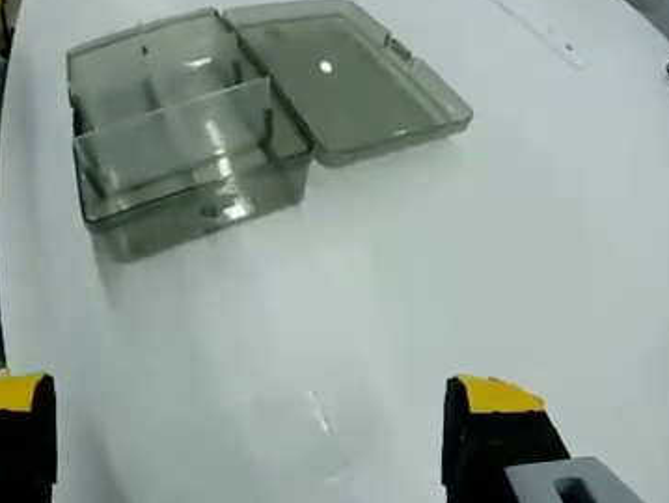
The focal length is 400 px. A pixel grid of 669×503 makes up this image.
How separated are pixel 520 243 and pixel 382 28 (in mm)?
186

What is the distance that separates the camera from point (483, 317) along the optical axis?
206 millimetres

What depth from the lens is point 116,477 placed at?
5.55 inches

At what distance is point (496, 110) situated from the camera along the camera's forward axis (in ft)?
0.952

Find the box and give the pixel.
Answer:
(185, 133)

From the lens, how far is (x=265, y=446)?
16.2 cm

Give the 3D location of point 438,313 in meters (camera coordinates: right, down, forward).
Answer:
(0.056, 0.033, 0.204)

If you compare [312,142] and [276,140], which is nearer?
[312,142]

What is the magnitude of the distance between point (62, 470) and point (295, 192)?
0.189m

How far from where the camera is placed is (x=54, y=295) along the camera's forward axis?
0.174 m

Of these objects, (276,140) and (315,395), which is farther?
(276,140)

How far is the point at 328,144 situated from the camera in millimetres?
210

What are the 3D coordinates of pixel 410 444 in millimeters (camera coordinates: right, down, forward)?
(40, 92, 171)

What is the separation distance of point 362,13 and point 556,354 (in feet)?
0.928

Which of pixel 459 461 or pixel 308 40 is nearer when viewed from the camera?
pixel 459 461

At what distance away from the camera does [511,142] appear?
27.5cm

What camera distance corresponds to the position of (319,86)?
23.4 cm

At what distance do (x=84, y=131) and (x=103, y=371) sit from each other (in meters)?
0.131
